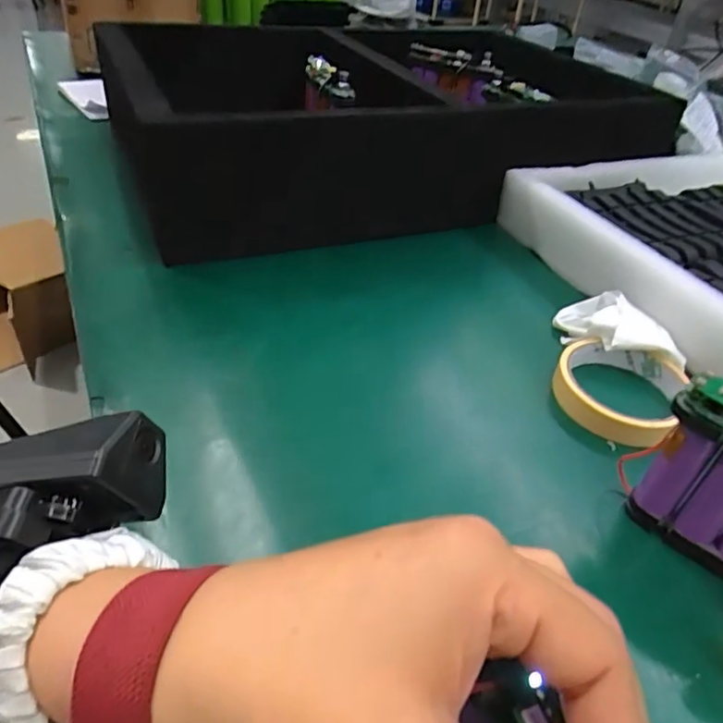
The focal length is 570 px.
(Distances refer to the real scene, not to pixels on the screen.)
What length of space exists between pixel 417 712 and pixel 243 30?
2.524ft

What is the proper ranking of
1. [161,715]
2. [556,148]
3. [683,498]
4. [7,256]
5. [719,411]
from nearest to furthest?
[161,715]
[719,411]
[683,498]
[556,148]
[7,256]

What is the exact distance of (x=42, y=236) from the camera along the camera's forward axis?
1335 millimetres

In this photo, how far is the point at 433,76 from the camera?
29.03 inches

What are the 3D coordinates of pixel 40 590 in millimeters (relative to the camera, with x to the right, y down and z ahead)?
(-80, 57, 142)

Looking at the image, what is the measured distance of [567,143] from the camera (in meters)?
0.567

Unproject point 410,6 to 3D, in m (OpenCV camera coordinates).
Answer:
(0.098, -0.704, 1.127)

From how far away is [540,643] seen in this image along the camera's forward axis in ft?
0.424

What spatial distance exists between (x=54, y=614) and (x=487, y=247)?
1.568ft

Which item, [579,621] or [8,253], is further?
[8,253]

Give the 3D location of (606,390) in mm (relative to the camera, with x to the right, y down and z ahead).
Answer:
(180, 21, 419)

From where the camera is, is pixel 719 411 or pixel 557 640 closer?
pixel 557 640

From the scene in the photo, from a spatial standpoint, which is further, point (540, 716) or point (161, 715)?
point (540, 716)

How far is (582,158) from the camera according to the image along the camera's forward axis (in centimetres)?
58.6

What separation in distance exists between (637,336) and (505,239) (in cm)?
19.1

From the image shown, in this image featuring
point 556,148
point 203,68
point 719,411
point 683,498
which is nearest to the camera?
point 719,411

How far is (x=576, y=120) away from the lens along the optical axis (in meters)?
0.553

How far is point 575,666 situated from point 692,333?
1.135 ft

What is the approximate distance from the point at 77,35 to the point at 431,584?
0.967 m

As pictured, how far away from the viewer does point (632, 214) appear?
1.734ft

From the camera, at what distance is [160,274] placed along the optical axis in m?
0.466

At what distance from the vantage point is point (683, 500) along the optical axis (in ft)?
0.955

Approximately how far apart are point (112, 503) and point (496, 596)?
117mm
